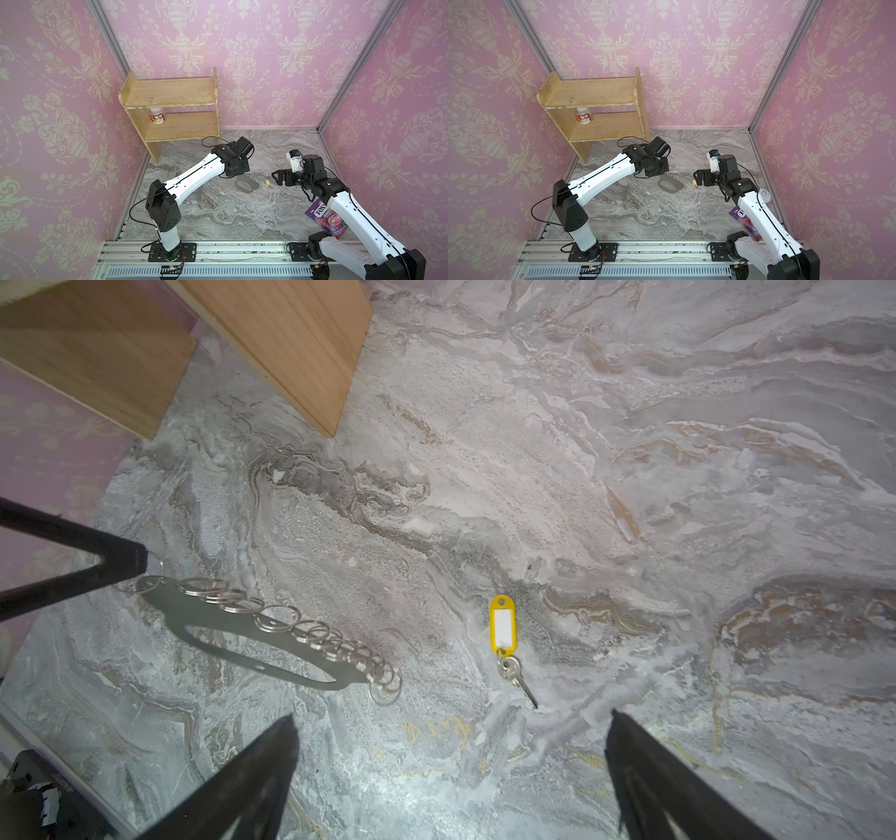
### The small silver key at pixel <515, 677>: how far in front of the fingers, along the direction the hand points?
Approx. 12.3 centimetres.

### how much distance between gripper fingers and the yellow tag at pixel <503, 624>
Estimated at 18.0 centimetres.

### Current distance from fingertips to the flat grey plate at pixel <271, 653>?
My estimate: 31.3 centimetres.

### How far to the side of the end effector does the small silver key at pixel <515, 677> lie?
It's 5.5 centimetres right.

